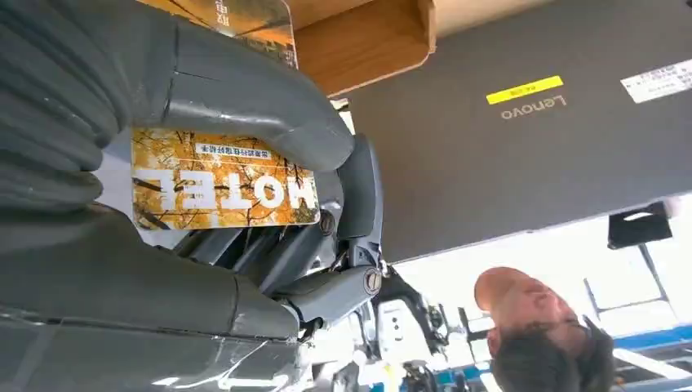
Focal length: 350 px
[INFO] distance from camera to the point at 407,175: 14 in
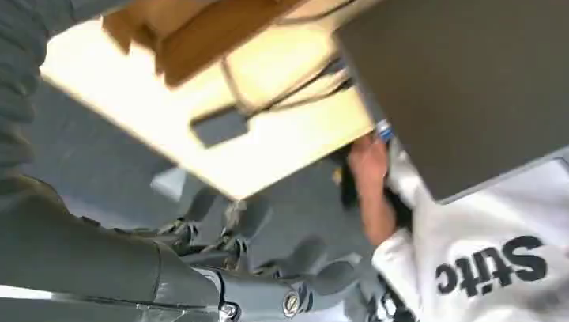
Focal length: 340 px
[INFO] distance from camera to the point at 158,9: 10 in
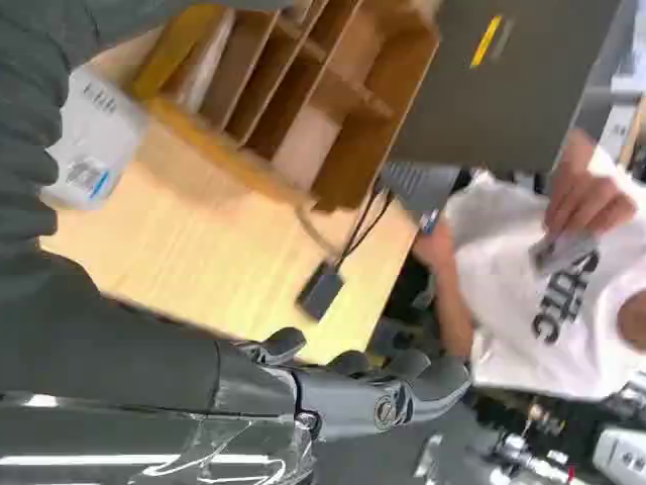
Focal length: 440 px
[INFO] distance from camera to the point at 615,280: 29 in
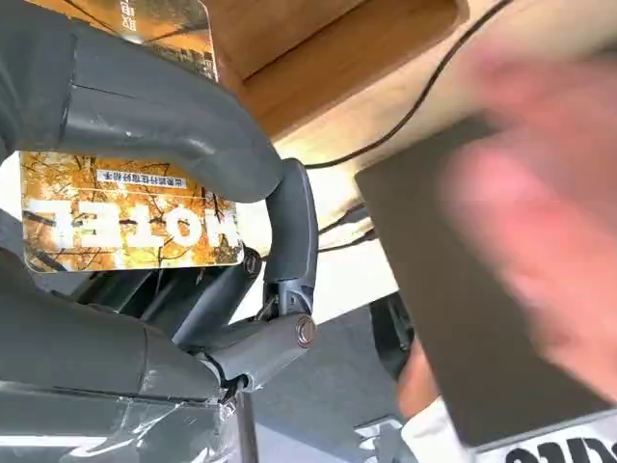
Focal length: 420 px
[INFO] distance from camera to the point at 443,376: 8 in
